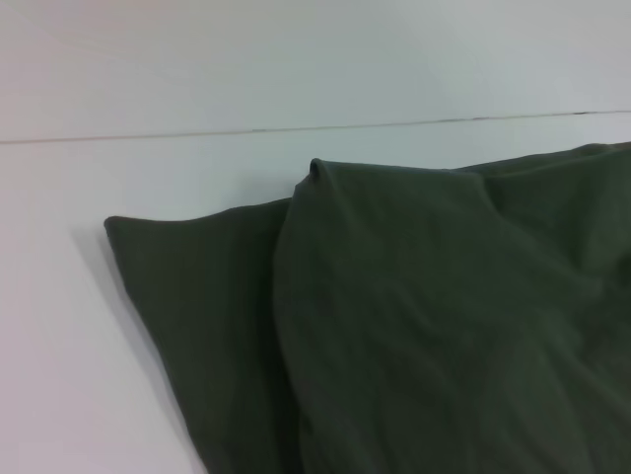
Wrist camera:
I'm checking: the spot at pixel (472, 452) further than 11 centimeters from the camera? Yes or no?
Yes.
